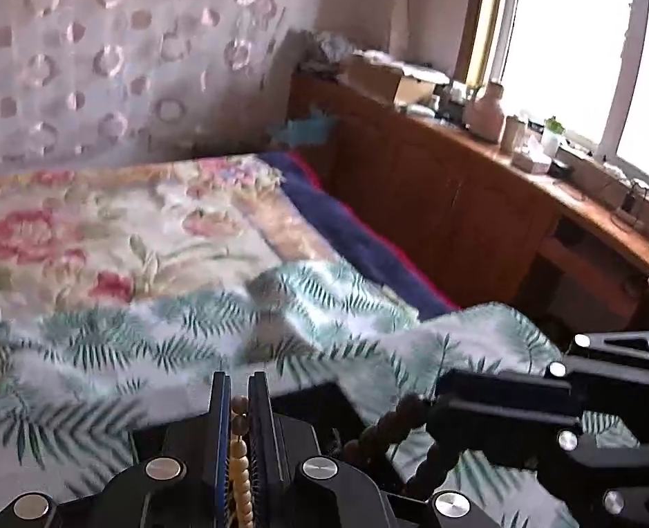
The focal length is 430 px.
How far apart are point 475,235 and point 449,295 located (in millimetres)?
260

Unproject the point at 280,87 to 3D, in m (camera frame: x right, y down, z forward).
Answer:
(-0.197, -0.918, 2.080)

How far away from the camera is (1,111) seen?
1.335 meters

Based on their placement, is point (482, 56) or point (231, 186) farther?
point (482, 56)

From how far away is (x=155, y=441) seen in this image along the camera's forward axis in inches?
7.45

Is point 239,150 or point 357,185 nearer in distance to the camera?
point 357,185

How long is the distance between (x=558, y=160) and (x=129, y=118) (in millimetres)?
1858

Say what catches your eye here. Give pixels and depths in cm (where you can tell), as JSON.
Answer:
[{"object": "brown bracelet", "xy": [386, 432]}, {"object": "floral quilt", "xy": [48, 238], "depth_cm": 82.6}, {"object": "wooden desk", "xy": [504, 196], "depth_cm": 132.7}, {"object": "cream pearl necklace", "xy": [245, 494]}]

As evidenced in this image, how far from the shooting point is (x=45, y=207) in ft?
3.075

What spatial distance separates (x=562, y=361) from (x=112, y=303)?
29.06 inches

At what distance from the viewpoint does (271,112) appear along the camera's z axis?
2130 millimetres

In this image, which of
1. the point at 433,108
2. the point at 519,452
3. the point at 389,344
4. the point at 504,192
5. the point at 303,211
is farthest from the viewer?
the point at 433,108

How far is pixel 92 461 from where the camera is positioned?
0.699 feet

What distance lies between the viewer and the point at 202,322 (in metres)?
0.721

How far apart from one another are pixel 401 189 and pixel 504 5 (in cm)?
108.1

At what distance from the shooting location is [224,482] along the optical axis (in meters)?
0.075

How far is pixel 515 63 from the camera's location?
1.692m

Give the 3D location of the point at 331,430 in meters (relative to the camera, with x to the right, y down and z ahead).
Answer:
(0.007, 0.100, 0.246)
